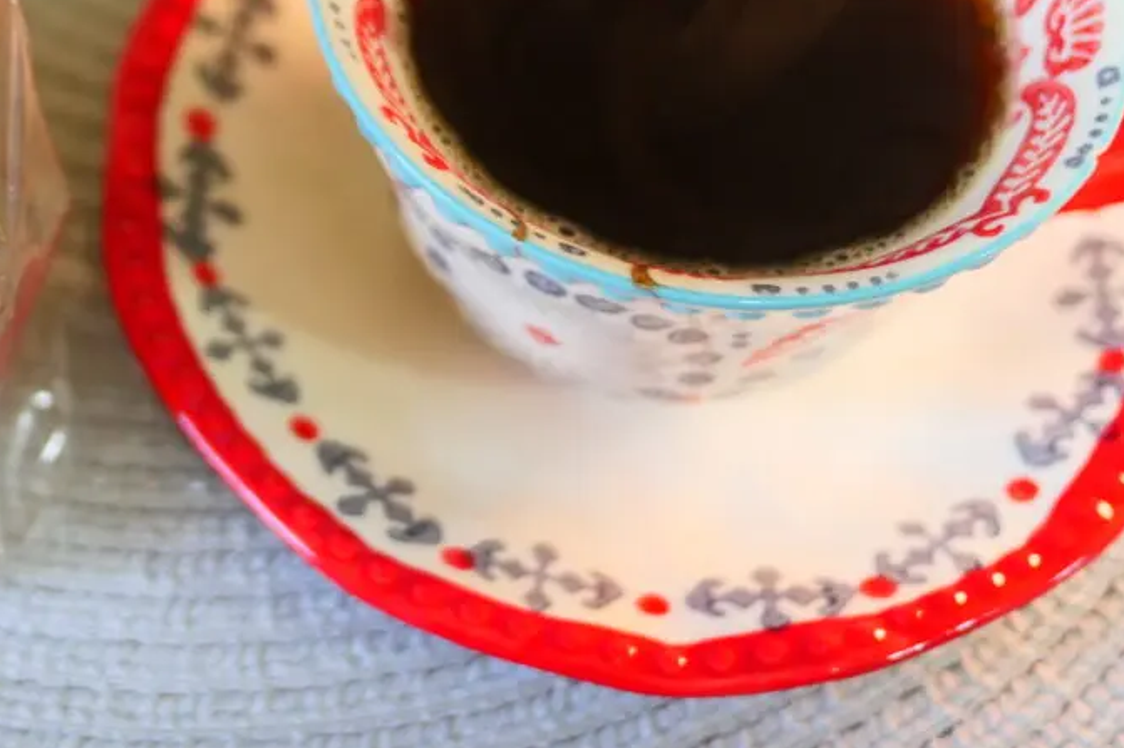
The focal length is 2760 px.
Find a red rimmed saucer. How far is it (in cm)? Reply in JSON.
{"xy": [570, 471], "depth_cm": 37.2}
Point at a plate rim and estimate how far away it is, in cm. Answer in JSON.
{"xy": [523, 626], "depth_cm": 35.7}
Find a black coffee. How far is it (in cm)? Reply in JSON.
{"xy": [704, 35], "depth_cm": 38.1}
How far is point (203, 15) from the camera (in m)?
0.41
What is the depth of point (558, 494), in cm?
37.0
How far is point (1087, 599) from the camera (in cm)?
37.2
